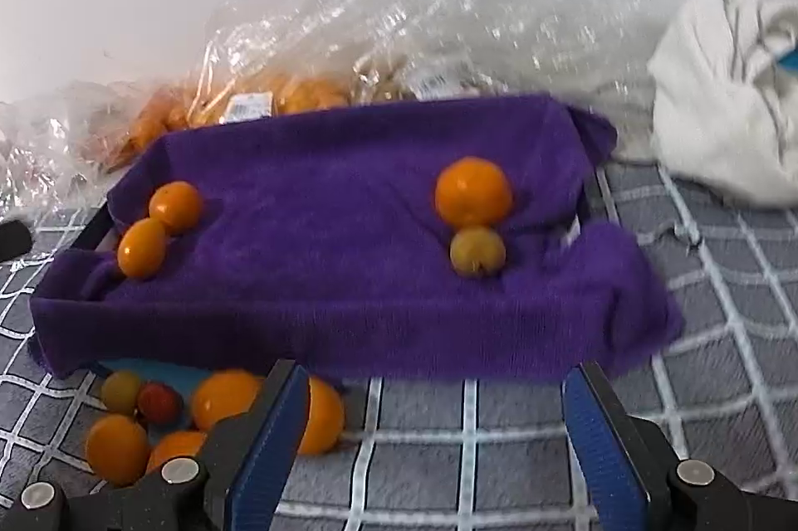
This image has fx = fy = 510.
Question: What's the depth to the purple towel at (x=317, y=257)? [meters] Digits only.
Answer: 0.294

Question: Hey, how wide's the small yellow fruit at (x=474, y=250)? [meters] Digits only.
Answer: 0.028

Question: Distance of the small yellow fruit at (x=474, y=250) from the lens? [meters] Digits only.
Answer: 0.252

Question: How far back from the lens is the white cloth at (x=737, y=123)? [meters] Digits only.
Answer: 0.259

